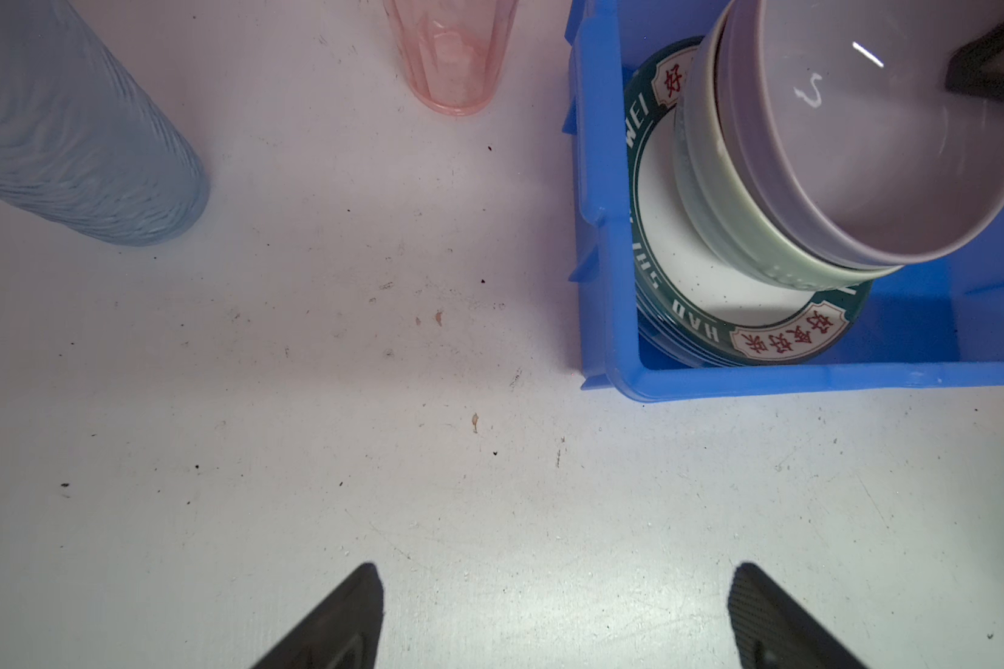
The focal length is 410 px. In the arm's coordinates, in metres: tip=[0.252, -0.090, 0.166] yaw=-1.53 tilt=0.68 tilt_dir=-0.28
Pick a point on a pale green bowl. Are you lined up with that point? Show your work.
Pale green bowl: pixel (729, 215)
Going straight down, the gripper lands at: (488, 494)
Gap right in the picture ≈ 0.100 m
Gap up in the picture ≈ 0.128 m
Picture right, in the arm's axes = (cos(yaw), sin(yaw)) = (cos(-1.53), sin(-1.53)) = (0.041, -0.999)
Picture up, in the arm's axes = (-sin(yaw), cos(yaw)) = (0.999, 0.041)
Move = gap right × picture right + gap up × picture up = 0.100 × (0.041, -0.999) + 0.128 × (0.999, 0.041) = (0.132, -0.095) m
New position = tip + move = (0.252, -0.090) + (0.132, -0.095) = (0.384, -0.185) m
Length of the move = √(0.132² + (-0.095)²) = 0.163 m
Lined up (within 0.02 m)? 0.163 ≥ 0.02, so no
